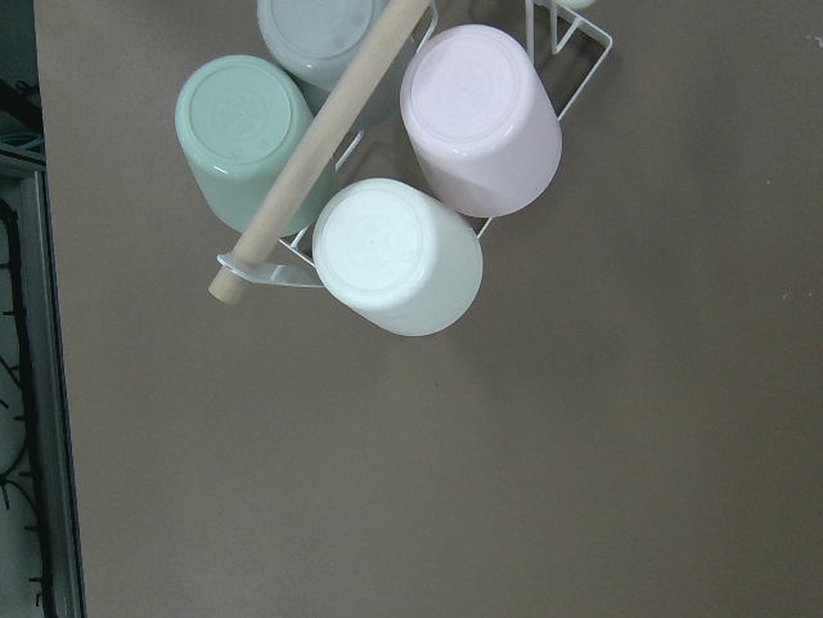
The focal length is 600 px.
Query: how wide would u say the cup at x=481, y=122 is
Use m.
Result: The width of the cup at x=481, y=122 is 0.061 m.
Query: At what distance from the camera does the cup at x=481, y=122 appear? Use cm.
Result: The cup at x=481, y=122 appears at a camera distance of 24.4 cm.
